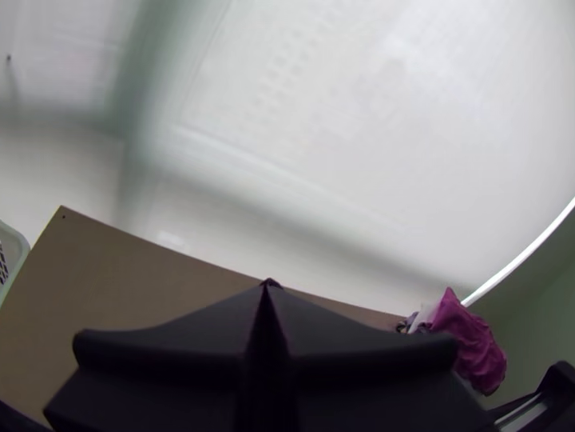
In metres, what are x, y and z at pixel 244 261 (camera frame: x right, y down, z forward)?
(-0.112, 0.120, 0.718)

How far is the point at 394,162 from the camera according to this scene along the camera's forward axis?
534 millimetres

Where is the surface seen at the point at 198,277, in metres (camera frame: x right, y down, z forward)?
(-0.178, 0.123, 0.524)

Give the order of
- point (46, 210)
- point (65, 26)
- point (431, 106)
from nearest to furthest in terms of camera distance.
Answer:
point (65, 26) → point (431, 106) → point (46, 210)

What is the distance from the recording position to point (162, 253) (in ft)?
1.689

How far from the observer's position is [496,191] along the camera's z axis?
60.1cm

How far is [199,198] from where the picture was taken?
562 millimetres

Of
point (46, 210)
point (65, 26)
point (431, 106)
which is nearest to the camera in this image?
point (65, 26)

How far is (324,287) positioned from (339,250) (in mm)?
178

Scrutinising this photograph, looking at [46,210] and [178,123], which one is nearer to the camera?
[178,123]

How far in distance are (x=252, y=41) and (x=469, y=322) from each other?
0.794 meters

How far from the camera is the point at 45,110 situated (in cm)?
35.2

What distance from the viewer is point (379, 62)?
1.277 feet

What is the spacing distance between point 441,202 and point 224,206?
1.729 feet

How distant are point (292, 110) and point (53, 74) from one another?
1.490 ft

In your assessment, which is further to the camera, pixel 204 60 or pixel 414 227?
pixel 414 227

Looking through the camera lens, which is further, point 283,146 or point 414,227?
point 414,227

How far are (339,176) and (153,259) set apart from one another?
0.409m

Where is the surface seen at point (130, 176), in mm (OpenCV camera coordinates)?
(-325, -85, 505)

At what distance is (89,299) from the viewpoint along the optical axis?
1.188 feet

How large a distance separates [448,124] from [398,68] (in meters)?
0.168

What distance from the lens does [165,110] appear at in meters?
0.420

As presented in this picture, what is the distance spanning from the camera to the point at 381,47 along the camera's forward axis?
371 millimetres
